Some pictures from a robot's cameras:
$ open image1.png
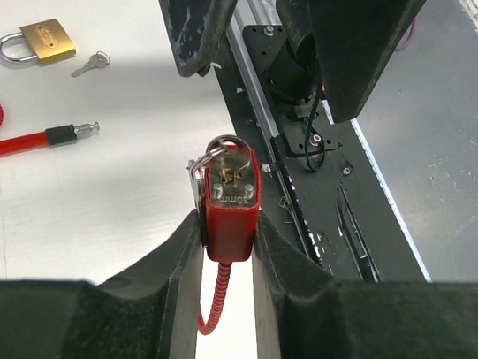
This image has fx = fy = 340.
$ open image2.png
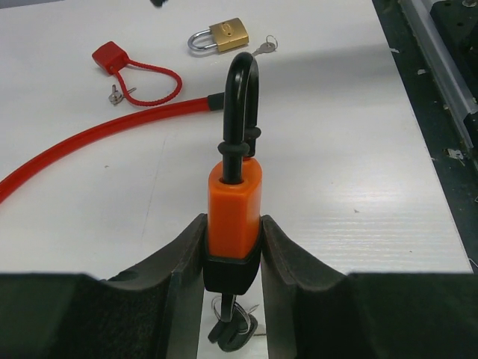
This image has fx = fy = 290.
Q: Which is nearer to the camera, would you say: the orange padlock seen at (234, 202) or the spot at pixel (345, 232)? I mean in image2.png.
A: The orange padlock seen at (234, 202).
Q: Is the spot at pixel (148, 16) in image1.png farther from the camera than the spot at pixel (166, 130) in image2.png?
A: Yep.
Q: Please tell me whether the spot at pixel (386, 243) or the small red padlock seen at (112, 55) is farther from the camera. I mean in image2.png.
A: The small red padlock seen at (112, 55).
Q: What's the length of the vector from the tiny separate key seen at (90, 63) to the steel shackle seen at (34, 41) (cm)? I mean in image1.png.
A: Approximately 5.8 centimetres.
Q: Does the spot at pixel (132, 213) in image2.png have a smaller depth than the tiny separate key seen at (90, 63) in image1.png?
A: Yep.
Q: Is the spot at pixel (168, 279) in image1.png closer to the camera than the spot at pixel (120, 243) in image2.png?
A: Yep.
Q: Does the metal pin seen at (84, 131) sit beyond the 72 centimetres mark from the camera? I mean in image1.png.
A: Nope.
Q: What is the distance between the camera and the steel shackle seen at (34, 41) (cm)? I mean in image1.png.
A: Approximately 35.7 centimetres.
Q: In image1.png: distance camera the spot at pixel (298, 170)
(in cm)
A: Approximately 40.0 centimetres.
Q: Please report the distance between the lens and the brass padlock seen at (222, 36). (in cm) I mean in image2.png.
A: Approximately 35.0 centimetres.
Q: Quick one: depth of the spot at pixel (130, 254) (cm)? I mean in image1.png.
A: Approximately 31.5 centimetres.
